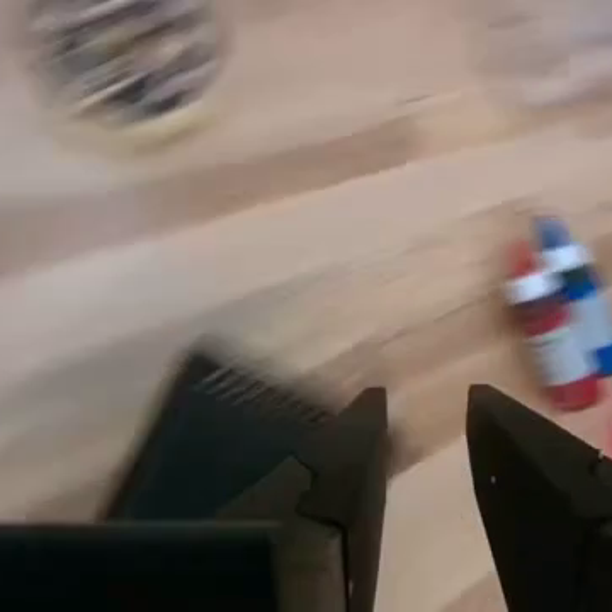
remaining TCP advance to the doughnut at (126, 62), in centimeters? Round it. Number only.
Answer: 22
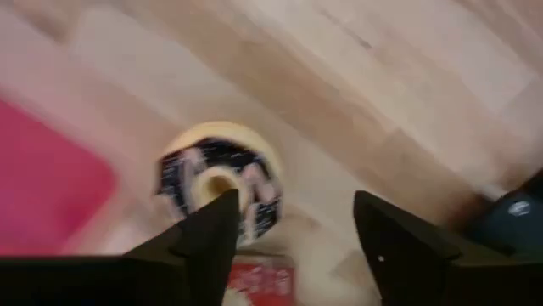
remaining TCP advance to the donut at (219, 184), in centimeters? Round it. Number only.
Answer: 5
